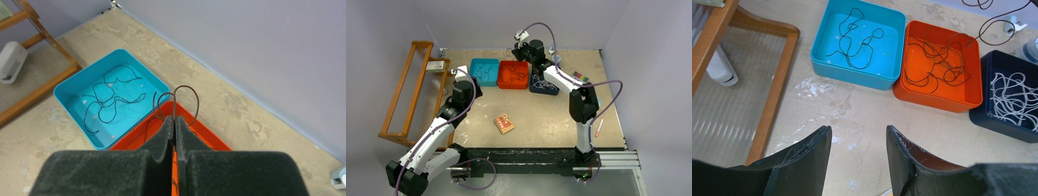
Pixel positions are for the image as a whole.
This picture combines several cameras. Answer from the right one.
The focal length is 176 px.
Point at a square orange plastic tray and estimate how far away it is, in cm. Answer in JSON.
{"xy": [937, 104], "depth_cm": 39.0}
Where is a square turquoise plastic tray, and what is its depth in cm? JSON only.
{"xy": [855, 77], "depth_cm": 36.8}
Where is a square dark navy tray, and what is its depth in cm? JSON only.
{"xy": [989, 122], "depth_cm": 38.1}
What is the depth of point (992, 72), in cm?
47.3
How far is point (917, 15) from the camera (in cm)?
49.8
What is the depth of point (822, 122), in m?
0.355
